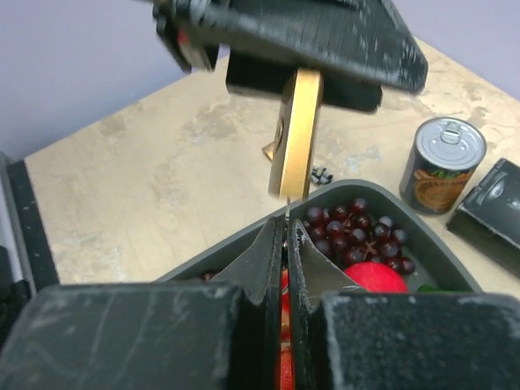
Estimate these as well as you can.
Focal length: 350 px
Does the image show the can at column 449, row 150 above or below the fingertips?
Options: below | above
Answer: above
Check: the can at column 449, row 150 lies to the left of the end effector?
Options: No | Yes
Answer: No
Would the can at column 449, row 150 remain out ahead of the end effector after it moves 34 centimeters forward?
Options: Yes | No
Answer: No
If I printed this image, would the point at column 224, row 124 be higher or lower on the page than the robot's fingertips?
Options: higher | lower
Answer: higher
